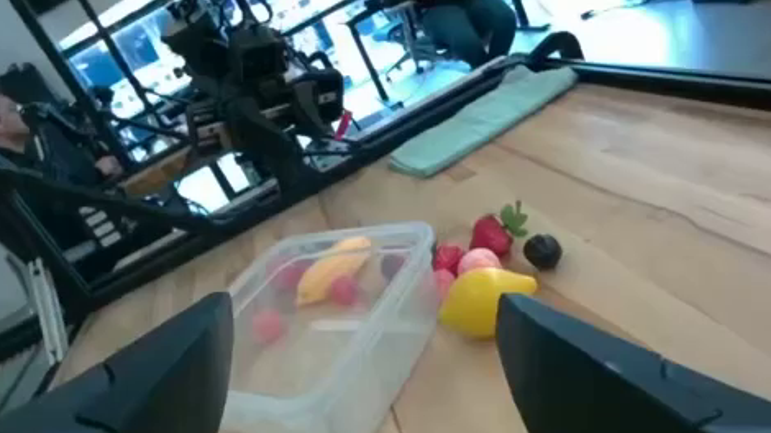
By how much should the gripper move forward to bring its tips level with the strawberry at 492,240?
28.1 cm
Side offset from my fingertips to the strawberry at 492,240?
11.2 cm to the right
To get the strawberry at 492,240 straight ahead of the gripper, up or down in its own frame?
down
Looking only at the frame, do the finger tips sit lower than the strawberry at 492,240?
yes
